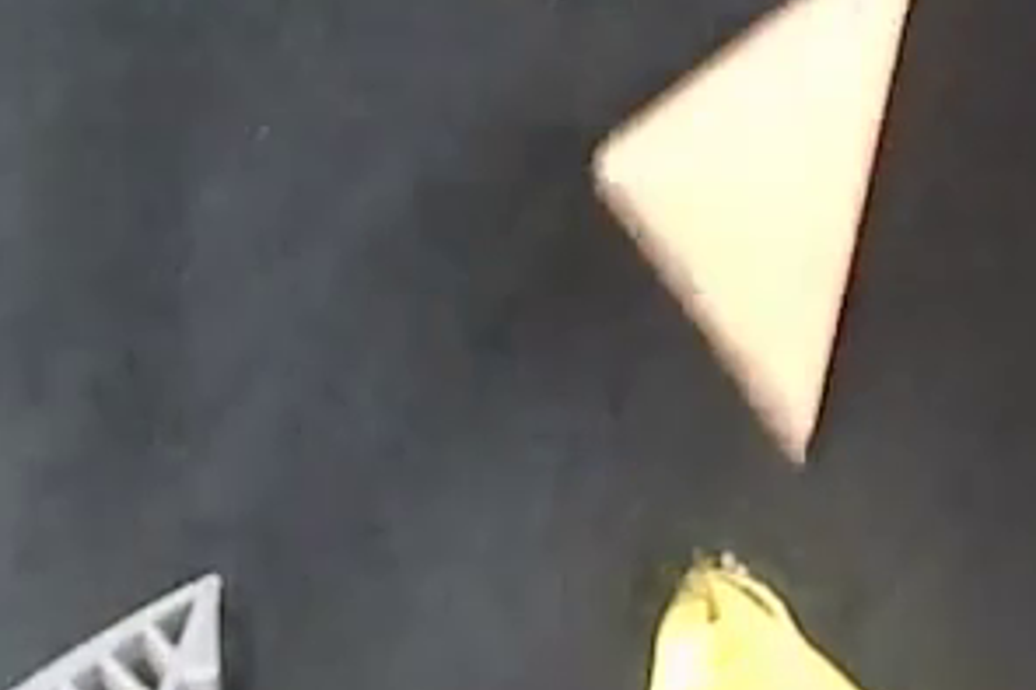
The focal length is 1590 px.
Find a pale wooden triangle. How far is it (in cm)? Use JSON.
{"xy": [778, 176], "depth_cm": 14.8}
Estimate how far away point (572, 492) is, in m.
0.16
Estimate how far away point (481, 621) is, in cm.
16.3
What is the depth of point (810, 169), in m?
0.15
